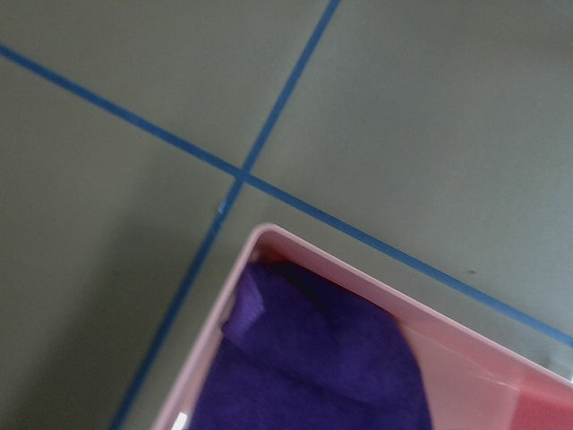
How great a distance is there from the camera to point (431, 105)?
46.6cm

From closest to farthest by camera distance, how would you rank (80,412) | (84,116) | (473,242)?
(80,412) < (84,116) < (473,242)

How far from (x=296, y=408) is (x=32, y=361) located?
0.797 ft

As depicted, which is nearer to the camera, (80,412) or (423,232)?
(80,412)

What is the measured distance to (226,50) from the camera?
1.451 feet

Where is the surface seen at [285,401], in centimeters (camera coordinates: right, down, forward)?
(-0.2, 17.6, 38.6)

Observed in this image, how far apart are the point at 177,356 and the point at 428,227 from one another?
28.4cm

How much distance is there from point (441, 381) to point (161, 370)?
0.895 feet

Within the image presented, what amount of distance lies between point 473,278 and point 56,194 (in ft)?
1.40

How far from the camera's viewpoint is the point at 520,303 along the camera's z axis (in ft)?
1.45

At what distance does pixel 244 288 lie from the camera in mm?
317

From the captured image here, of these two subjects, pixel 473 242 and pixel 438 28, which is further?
pixel 438 28

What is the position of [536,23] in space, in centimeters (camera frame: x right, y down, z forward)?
(30.5, -23.3, 50.4)

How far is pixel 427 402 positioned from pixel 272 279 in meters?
0.20

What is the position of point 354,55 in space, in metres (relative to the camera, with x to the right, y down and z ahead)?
(0.074, -0.176, 0.462)

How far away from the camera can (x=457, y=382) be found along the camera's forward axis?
41.4 cm

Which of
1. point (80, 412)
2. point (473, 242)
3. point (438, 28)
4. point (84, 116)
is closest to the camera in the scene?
point (80, 412)

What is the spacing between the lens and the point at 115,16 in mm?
432

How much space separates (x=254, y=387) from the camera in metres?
0.39

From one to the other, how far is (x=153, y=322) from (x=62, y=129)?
20.9 cm

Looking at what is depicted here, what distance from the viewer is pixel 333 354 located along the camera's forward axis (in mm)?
383

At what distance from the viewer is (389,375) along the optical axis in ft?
1.25

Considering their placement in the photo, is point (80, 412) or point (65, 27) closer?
point (80, 412)
